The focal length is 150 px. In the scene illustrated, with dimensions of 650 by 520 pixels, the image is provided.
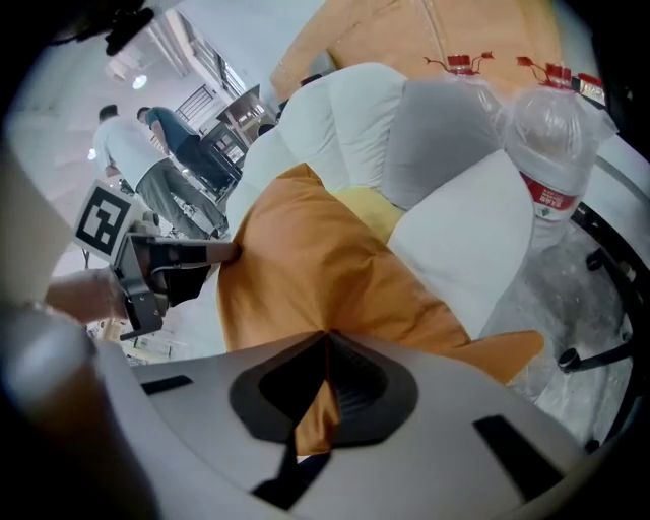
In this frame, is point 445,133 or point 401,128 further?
point 401,128

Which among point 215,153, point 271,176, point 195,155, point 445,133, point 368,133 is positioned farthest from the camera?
point 215,153

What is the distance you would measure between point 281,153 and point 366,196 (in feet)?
1.137

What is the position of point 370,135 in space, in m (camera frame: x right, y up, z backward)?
(0.123, 0.326, -0.340)

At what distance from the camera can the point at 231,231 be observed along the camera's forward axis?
54.4 cm

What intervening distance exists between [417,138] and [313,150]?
0.331 m

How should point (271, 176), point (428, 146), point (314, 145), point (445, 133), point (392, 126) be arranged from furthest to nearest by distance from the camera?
point (271, 176) > point (314, 145) > point (392, 126) > point (428, 146) > point (445, 133)

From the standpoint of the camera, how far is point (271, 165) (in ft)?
1.639

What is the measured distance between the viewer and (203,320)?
1075mm

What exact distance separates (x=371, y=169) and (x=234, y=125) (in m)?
1.865

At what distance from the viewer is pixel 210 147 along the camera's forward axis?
1.561 metres

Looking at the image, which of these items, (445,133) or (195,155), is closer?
(445,133)

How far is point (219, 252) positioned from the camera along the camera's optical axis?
0.496 ft

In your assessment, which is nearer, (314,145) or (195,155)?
(314,145)

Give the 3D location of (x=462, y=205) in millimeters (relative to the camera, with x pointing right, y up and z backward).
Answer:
(217, 79, -185)

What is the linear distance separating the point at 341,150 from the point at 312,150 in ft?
0.338

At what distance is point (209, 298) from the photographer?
1.186 metres

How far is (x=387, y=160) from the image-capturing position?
13.83 inches

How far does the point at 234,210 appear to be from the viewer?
0.531 m

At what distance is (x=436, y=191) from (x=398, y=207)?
0.118 meters

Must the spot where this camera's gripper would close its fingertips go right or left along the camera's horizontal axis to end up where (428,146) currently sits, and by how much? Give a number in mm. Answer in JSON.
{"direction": "right", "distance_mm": 226}

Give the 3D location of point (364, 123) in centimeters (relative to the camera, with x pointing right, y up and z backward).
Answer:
(10.6, 35.8, -32.8)

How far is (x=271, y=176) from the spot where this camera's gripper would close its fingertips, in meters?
0.566

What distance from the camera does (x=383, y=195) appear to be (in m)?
0.415

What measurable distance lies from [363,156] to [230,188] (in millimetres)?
1853

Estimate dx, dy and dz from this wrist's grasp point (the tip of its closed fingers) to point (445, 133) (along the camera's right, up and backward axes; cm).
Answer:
(24.5, 29.5, -9.8)
